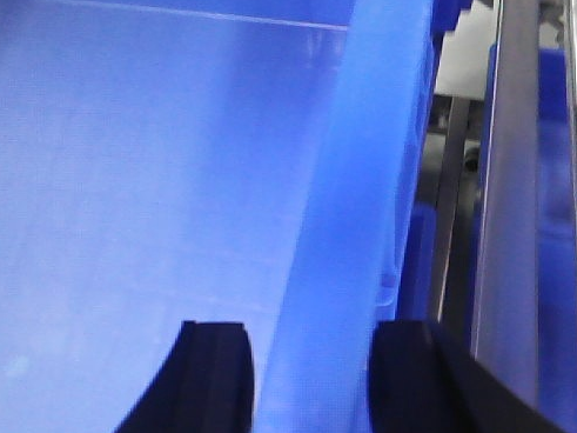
The estimated distance from the metal rail at [510, 207] to the point at [328, 10] is 7 inches.
The camera is separated from the metal rail at [510, 207] by 16 inches.
Of the point at [341, 79] and the point at [73, 431], the shallower in depth is the point at [341, 79].
Of the two, the point at [500, 74] and the point at [309, 104], the farther is the point at [500, 74].
The camera is separated from the point at [328, 10] by 13 inches.
The distance of the point at [73, 431] from the point at [341, 79] is about 7 inches.
The segment joining the point at [221, 285] and the point at [500, 74] has a length of 14 inches.
In camera coordinates, the point at [221, 285] has a depth of 10 inches.
